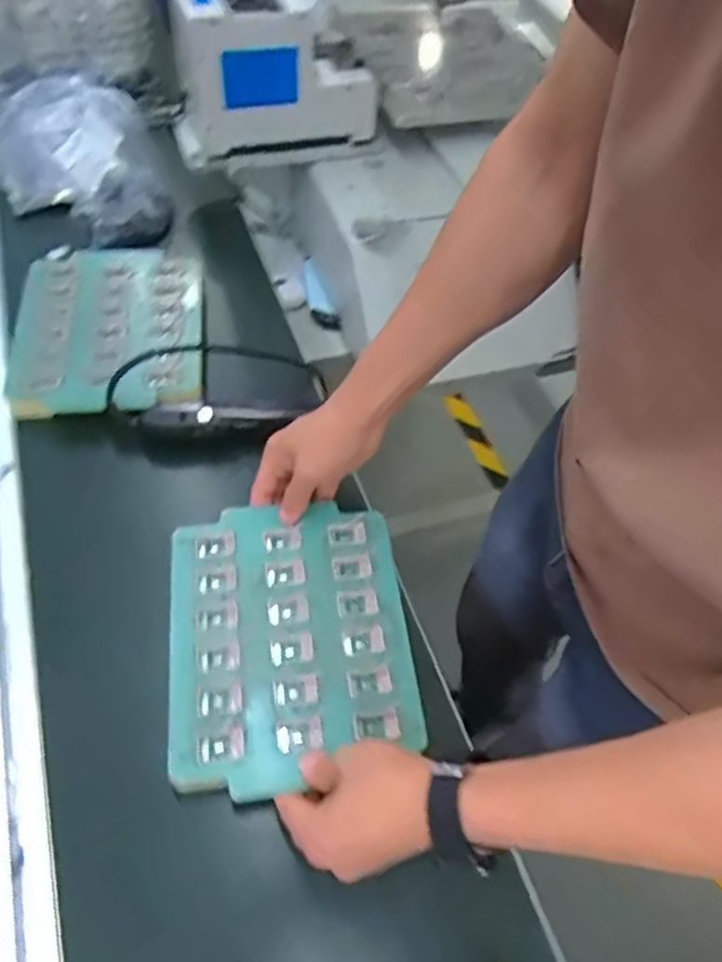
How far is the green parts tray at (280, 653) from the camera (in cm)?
51.5
